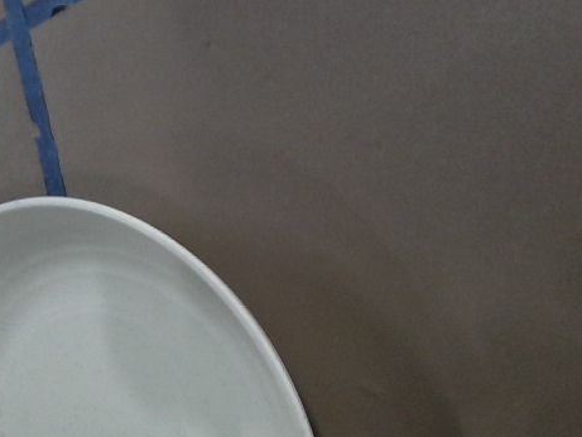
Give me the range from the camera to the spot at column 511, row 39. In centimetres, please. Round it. 18cm.
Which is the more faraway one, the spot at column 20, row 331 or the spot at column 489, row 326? The spot at column 20, row 331.
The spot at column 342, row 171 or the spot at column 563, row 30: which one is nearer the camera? The spot at column 563, row 30.
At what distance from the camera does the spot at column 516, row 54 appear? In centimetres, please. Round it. 18cm.
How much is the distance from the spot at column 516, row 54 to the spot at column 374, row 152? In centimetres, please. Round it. 5cm.
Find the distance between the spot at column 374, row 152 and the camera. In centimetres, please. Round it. 20cm.
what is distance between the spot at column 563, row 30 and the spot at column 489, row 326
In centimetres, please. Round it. 9cm.
